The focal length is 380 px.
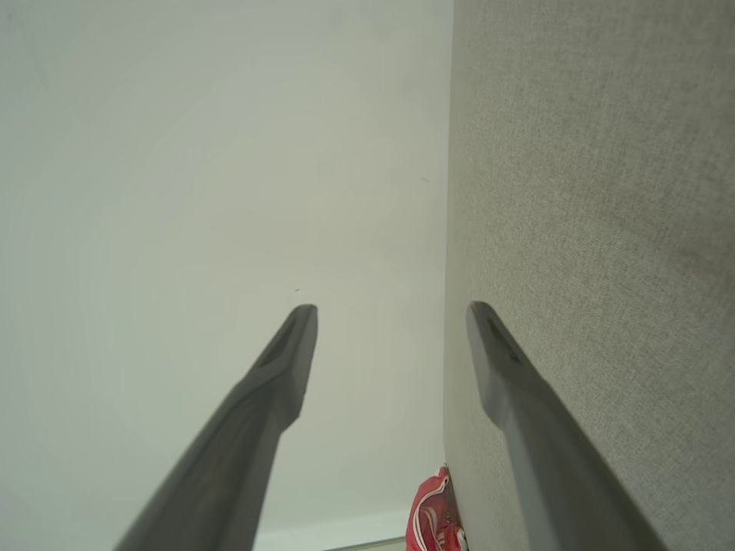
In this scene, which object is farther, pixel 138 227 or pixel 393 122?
pixel 138 227

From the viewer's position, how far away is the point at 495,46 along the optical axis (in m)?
0.244

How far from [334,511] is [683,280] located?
1055mm

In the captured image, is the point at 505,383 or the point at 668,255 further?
the point at 668,255

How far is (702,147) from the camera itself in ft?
0.354

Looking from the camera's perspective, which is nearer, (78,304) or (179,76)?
(179,76)

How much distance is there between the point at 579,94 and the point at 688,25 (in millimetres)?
55

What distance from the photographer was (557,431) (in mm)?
64

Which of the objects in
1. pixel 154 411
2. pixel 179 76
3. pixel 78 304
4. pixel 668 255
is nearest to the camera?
pixel 668 255

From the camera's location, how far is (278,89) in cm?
55.7

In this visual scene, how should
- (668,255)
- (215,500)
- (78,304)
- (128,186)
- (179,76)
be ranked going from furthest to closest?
(78,304), (128,186), (179,76), (668,255), (215,500)

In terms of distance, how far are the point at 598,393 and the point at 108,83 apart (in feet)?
2.221

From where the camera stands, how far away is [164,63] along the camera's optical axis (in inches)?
21.19

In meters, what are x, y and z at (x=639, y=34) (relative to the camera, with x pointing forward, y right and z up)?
(0.126, 0.096, 0.086)

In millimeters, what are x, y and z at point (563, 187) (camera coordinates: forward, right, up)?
(180, 98, 44)

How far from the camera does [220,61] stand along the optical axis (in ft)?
1.771

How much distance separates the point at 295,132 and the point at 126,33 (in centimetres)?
23.4

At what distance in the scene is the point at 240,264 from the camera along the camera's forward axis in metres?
0.699

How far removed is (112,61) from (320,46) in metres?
0.273

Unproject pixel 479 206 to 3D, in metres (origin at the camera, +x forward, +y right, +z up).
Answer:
(0.305, 0.093, 0.057)

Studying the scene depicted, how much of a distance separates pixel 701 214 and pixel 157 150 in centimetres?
66.3

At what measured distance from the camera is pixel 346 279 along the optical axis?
72.3 cm

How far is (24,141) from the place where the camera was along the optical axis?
581mm
